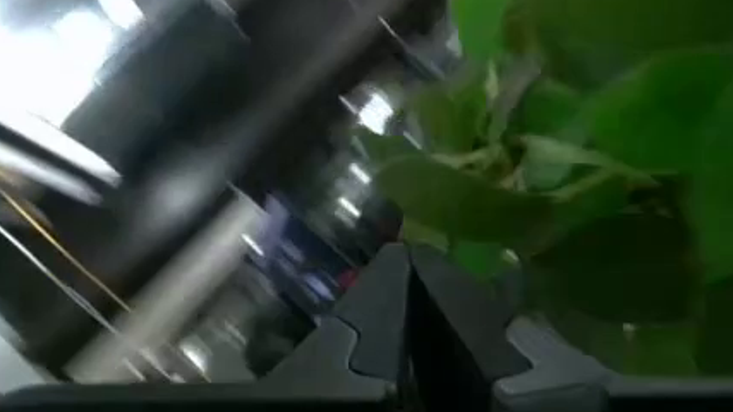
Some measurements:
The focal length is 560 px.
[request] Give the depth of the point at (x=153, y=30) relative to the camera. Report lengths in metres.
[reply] 2.71 m
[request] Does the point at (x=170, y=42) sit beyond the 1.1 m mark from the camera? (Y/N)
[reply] Y
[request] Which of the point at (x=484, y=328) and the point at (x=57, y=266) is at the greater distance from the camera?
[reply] the point at (x=57, y=266)
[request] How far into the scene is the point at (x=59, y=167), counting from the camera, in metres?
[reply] 2.29 m
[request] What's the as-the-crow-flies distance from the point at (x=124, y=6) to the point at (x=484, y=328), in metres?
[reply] 2.79 m
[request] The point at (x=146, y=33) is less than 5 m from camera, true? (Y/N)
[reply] Y
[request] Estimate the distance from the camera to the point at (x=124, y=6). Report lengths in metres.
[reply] 2.46 m
